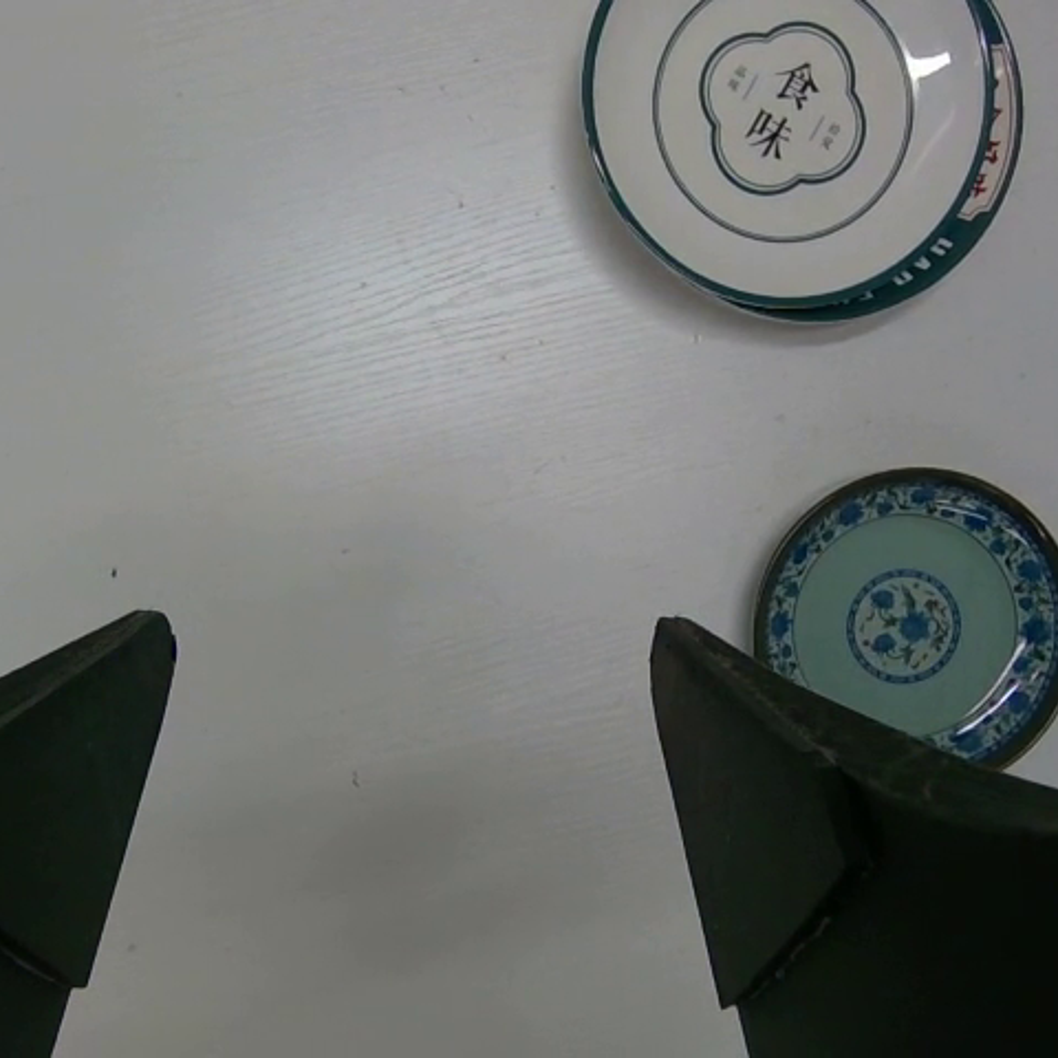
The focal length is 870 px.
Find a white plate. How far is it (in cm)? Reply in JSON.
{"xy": [790, 148], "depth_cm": 38.3}
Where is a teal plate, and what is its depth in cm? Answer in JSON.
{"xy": [918, 600], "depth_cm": 40.4}
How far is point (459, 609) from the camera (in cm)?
40.8
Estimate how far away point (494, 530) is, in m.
0.407
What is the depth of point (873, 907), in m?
0.072
